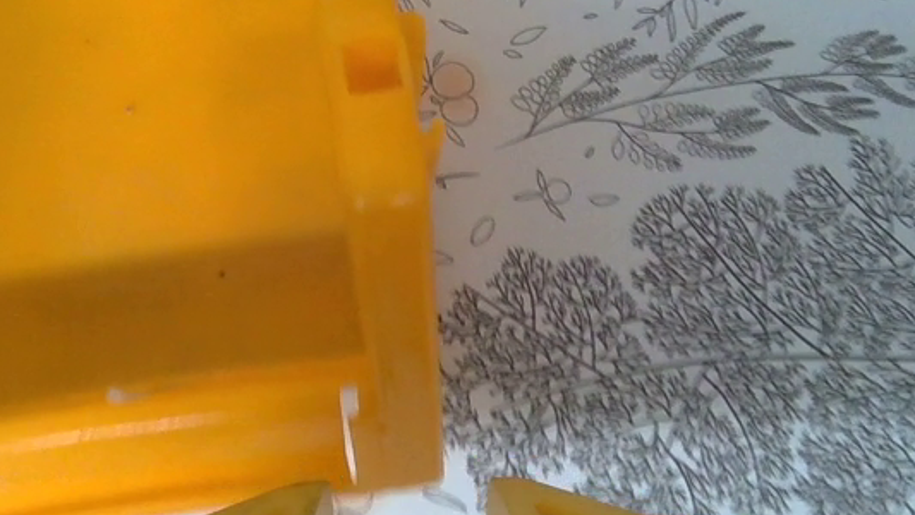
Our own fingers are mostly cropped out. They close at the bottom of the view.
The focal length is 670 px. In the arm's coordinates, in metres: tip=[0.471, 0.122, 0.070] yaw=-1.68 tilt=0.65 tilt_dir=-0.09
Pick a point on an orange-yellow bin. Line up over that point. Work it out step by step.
Orange-yellow bin: at (141, 230)
Where the gripper would land: (412, 491)
Gap right in the image ~ -0.061 m
Gap up in the image ~ 0.055 m
Image right, in the arm's axes = (cos(yaw), sin(yaw)) = (cos(-1.68), sin(-1.68)) = (-0.109, -0.994)
Image up, in the arm's axes = (-sin(yaw), cos(yaw)) = (0.994, -0.109)
Move = gap right * image right + gap up * image up = -0.061 * (-0.109, -0.994) + 0.055 * (0.994, -0.109) = (0.061, 0.055) m
New position = tip + move = (0.471, 0.122) + (0.061, 0.055) = (0.532, 0.177) m
Distance to move = sqrt(0.061**2 + 0.055**2) = 0.082 m
Lined up before moving (within 0.02 m)? 0.082 >= 0.02, so no
